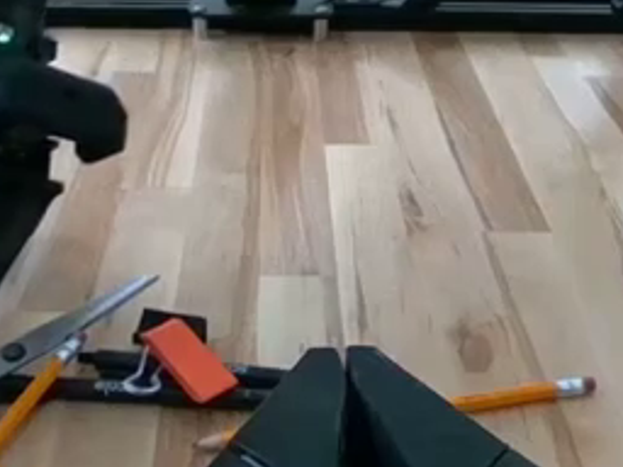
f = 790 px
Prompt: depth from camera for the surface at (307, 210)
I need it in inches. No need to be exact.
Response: 19 inches or so.

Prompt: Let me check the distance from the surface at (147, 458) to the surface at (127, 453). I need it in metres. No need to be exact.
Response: My estimate is 0.01 metres.

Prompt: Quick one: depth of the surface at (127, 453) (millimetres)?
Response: 336 millimetres from the camera.

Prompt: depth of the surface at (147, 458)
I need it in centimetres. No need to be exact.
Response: About 33 centimetres from the camera.

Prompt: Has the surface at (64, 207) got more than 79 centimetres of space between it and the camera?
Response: No.

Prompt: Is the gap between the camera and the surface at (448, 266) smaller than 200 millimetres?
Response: No.

